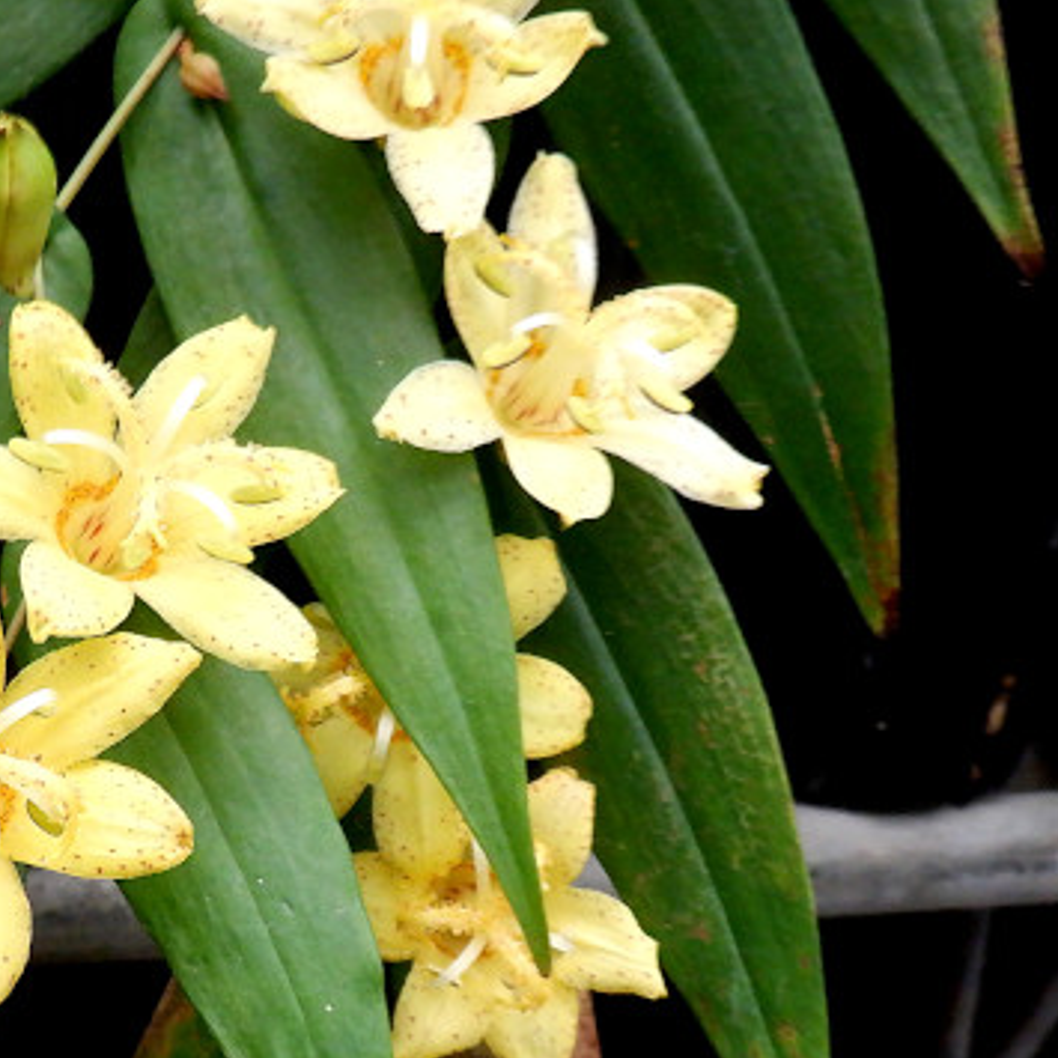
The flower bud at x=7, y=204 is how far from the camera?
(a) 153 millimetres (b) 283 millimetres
(b)
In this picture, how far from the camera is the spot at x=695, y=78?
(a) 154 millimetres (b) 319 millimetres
(b)
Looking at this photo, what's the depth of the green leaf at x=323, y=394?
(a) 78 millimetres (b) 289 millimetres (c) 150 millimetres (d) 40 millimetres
(b)
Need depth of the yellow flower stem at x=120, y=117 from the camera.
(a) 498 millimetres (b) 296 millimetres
(b)
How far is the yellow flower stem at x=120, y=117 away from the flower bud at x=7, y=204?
22 millimetres
